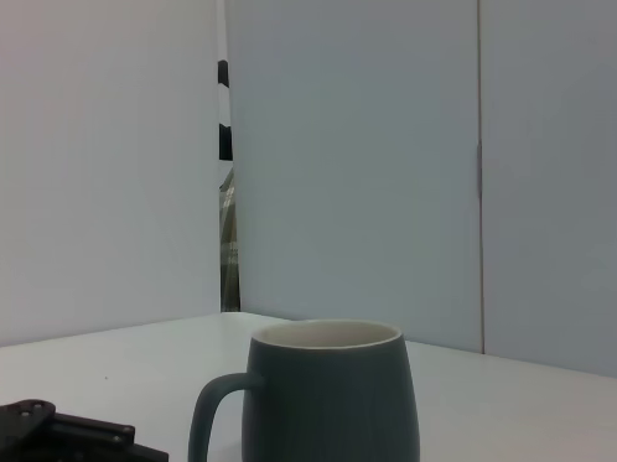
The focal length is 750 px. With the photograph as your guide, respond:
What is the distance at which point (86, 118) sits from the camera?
2.877ft

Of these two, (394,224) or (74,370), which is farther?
(394,224)

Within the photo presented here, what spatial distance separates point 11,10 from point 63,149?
157 millimetres

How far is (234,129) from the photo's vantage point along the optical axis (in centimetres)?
100.5

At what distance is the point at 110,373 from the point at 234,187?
38.1cm

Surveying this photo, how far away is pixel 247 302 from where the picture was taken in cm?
101.6

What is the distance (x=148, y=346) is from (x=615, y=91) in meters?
0.523

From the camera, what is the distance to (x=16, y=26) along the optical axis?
81.5 centimetres

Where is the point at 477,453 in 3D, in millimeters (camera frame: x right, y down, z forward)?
(104, 137, 464)

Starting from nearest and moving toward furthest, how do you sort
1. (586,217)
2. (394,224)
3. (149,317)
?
1. (586,217)
2. (394,224)
3. (149,317)

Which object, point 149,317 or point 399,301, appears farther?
point 149,317

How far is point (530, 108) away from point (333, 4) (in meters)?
0.280

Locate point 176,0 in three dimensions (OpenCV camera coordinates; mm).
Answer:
(-167, -291, 953)

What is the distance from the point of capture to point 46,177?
84.8cm

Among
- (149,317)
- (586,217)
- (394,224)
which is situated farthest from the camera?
(149,317)

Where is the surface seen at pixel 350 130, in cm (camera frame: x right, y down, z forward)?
(4.7, -11.3, 84.4)

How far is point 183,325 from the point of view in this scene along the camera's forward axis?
947mm

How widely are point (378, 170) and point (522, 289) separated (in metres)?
0.207

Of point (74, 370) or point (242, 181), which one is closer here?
point (74, 370)

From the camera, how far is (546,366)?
69.0cm

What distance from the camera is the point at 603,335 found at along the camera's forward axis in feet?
2.124

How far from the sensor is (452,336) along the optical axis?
2.505 ft

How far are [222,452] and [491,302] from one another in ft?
1.147
